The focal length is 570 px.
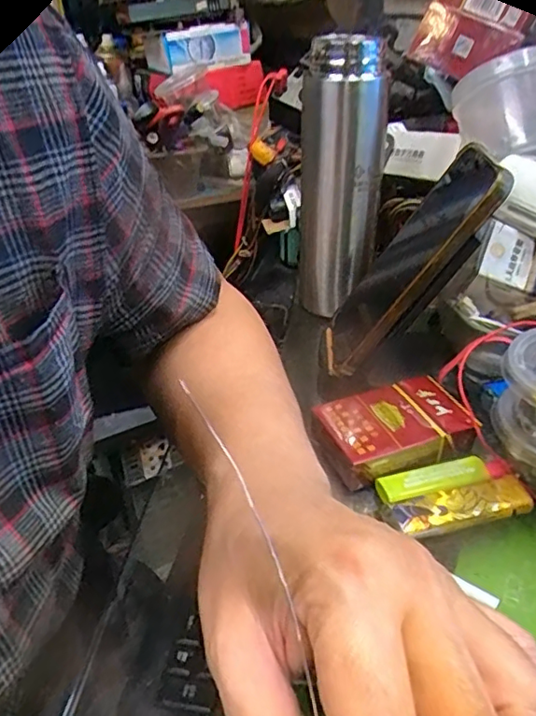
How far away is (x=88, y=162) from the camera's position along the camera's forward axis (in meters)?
0.280

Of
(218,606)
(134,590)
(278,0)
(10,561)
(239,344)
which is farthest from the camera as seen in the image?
(278,0)

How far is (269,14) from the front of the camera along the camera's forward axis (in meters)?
0.920

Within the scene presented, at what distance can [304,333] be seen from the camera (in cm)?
52.1

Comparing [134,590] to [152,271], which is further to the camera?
[134,590]

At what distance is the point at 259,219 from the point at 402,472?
493 millimetres

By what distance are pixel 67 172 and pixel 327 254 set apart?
0.847 feet

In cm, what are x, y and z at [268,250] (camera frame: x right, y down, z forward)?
(0.1, -16.4, 86.7)

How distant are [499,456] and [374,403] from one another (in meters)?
0.079

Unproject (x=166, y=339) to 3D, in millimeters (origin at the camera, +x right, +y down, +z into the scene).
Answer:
(-66, -12, 368)

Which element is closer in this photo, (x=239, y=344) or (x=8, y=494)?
(x=8, y=494)

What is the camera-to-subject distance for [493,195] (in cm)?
31.6

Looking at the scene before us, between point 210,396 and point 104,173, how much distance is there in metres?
0.130

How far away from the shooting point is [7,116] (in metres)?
0.240

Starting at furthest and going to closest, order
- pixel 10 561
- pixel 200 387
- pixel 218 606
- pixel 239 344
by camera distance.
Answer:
pixel 239 344 → pixel 200 387 → pixel 10 561 → pixel 218 606

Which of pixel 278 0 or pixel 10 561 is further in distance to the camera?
pixel 278 0

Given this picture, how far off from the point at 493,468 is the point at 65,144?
287mm

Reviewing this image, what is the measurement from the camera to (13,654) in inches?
10.74

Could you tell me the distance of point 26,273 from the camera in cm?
26.4

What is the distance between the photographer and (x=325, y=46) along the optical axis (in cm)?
39.8

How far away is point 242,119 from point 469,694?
0.898 m

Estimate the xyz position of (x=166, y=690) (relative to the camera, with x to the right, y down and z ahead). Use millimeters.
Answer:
(-61, 202, 344)

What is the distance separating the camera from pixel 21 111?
245 millimetres
